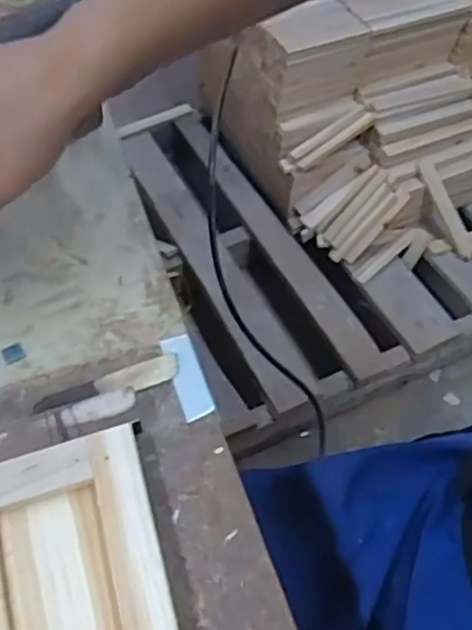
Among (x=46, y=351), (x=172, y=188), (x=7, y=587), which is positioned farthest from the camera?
(x=172, y=188)

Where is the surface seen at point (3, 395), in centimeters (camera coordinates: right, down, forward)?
(-15.3, 5.3, 41.3)

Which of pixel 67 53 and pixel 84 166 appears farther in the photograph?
pixel 84 166

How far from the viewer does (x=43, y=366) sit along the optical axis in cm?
43.7

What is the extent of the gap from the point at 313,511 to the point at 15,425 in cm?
22.0

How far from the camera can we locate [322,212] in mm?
1268

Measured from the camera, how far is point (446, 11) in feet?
3.996

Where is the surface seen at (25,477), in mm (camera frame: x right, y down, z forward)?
(-123, 95, 364)

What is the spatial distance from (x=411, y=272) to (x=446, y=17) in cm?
44.5

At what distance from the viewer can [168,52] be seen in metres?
0.392

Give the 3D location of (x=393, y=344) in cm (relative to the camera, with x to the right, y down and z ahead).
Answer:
(27.6, 5.5, 116.6)

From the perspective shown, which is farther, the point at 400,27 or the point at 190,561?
the point at 400,27

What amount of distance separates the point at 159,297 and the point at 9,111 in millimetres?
160

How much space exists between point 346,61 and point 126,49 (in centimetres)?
92.4

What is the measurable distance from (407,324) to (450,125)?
38.3cm

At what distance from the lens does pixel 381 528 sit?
449 millimetres

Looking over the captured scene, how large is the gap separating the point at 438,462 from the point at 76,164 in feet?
1.206

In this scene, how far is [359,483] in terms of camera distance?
474mm

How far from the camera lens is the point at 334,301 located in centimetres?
120.8

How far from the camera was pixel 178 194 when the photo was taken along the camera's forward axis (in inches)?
53.91

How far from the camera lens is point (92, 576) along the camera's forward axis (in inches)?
13.52

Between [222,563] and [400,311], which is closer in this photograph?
[222,563]

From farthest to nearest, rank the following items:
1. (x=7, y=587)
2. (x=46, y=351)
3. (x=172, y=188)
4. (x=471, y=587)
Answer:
1. (x=172, y=188)
2. (x=46, y=351)
3. (x=471, y=587)
4. (x=7, y=587)
